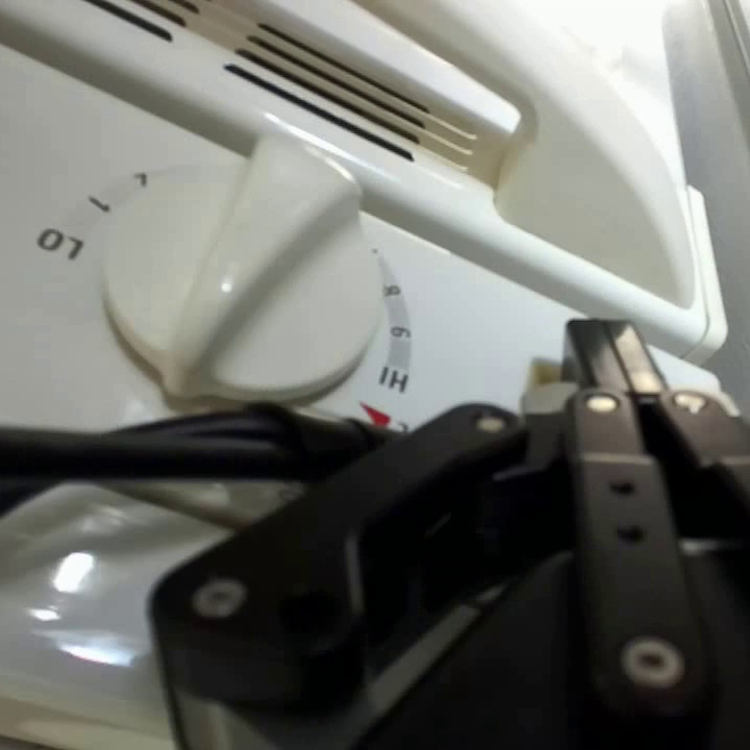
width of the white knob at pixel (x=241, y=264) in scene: 0.05 m
